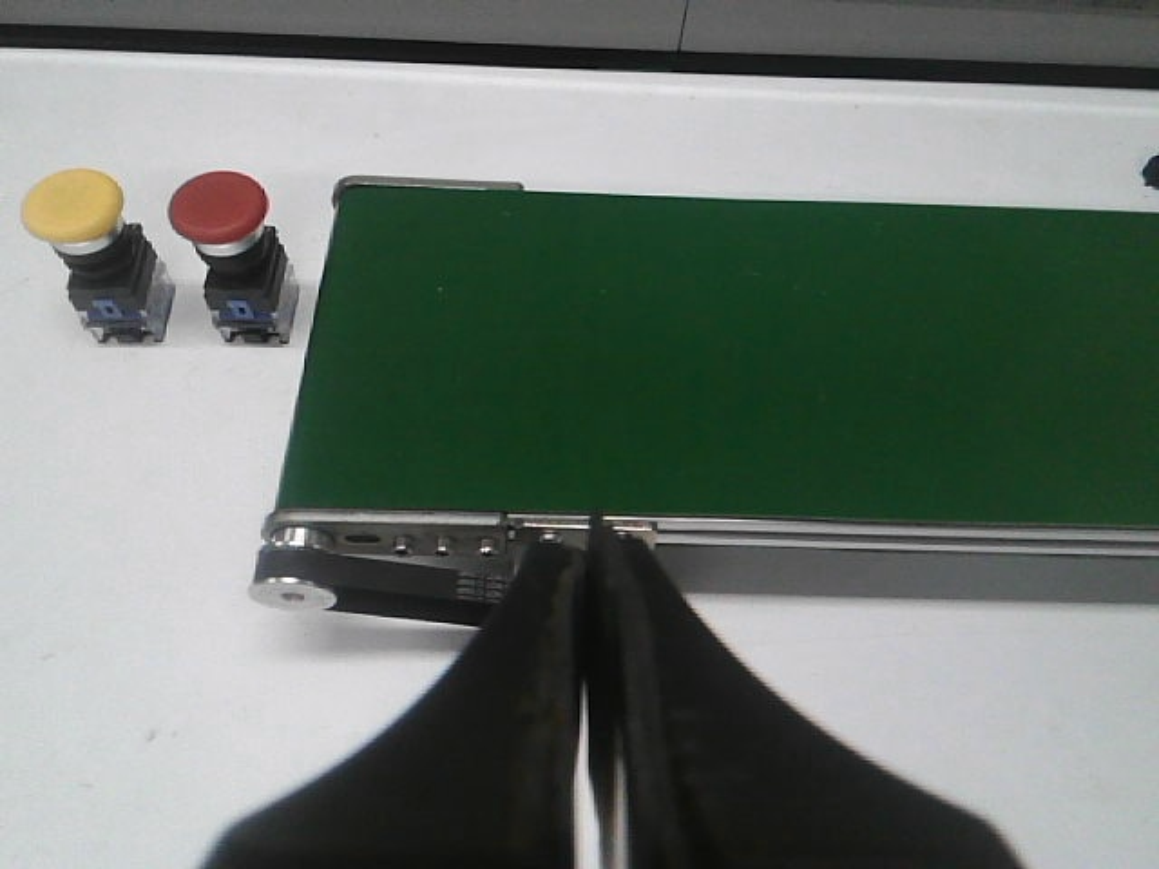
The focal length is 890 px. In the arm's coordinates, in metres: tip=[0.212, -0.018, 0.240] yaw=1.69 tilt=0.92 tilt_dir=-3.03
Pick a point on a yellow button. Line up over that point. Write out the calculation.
Yellow button: at (75, 207)
Where the gripper would land: (540, 847)
Gap right in the picture: about -0.196 m
Gap up in the picture: about 0.216 m
Picture right, in the arm's axes = (cos(yaw), sin(yaw)) = (cos(1.69), sin(1.69)) = (-0.119, 0.993)
Picture up, in the arm's axes = (-sin(yaw), cos(yaw)) = (-0.993, -0.119)
Move = gap right * picture right + gap up * picture up = -0.196 * (-0.119, 0.993) + 0.216 * (-0.993, -0.119) = (-0.191, -0.220) m
Goal = tip + move = (0.212, -0.018) + (-0.191, -0.220) = (0.021, -0.238) m
Length of the move = sqrt((-0.191)^2 + (-0.220)^2) = 0.291 m
Lined up before the move (within 0.02 m)? 0.291 >= 0.02, so no
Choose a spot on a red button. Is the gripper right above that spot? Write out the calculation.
Red button: at (220, 207)
Where the gripper would land: (540, 847)
Gap right in the picture: about -0.140 m
Gap up in the picture: about 0.220 m
Picture right, in the arm's axes = (cos(yaw), sin(yaw)) = (cos(1.69), sin(1.69)) = (-0.119, 0.993)
Picture up, in the arm's axes = (-sin(yaw), cos(yaw)) = (-0.993, -0.119)
Move = gap right * picture right + gap up * picture up = -0.140 * (-0.119, 0.993) + 0.220 * (-0.993, -0.119) = (-0.202, -0.165) m
Goal = tip + move = (0.212, -0.018) + (-0.202, -0.165) = (0.010, -0.183) m
Length of the move = sqrt((-0.202)^2 + (-0.165)^2) = 0.261 m
Lined up (within 0.02 m)? 0.261 >= 0.02, so no
